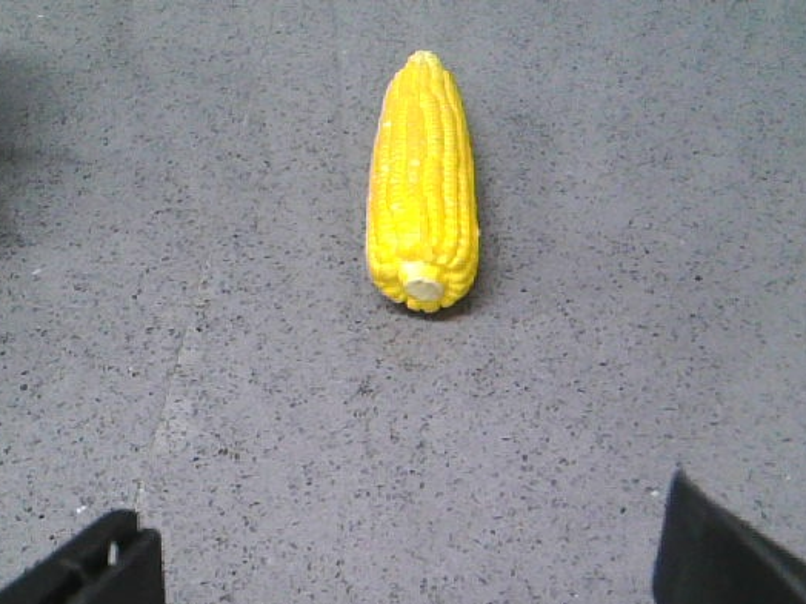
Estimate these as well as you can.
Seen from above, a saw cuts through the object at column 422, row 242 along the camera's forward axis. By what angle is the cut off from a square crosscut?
About 89 deg.
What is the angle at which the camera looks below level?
About 49 deg.
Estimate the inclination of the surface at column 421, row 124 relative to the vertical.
About 85 deg.
